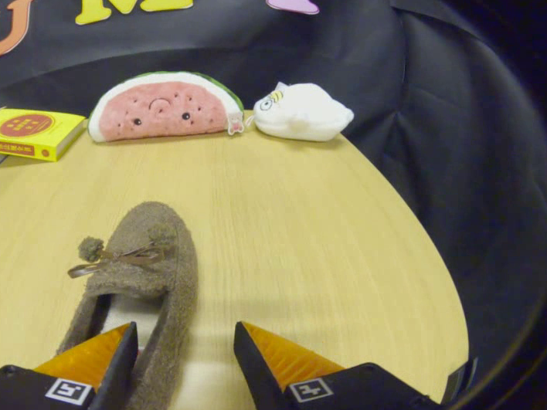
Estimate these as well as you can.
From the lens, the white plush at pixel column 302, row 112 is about 42 centimeters away.
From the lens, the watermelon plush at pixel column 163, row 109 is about 38 centimeters away.
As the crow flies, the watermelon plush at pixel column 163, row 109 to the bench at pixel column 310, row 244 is 36 centimeters.
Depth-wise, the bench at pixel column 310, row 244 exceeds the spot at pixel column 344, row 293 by 5 centimeters.
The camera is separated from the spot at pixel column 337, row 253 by 26 centimeters.
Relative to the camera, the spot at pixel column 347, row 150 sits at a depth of 52 centimeters.
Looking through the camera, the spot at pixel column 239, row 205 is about 30 centimeters away.
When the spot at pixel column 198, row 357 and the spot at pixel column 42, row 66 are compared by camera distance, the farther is the spot at pixel column 42, row 66.
